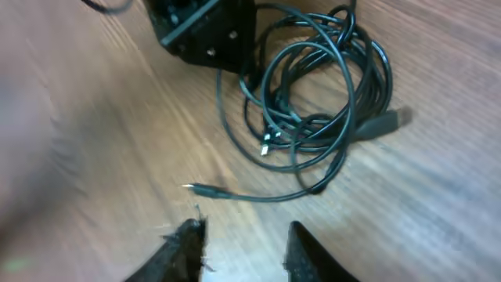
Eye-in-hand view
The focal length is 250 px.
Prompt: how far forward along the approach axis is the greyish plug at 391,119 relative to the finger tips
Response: 10.5 centimeters

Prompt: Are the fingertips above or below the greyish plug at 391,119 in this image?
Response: Below

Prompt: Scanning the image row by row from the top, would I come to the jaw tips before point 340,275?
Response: Yes

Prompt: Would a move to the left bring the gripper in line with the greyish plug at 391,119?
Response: No

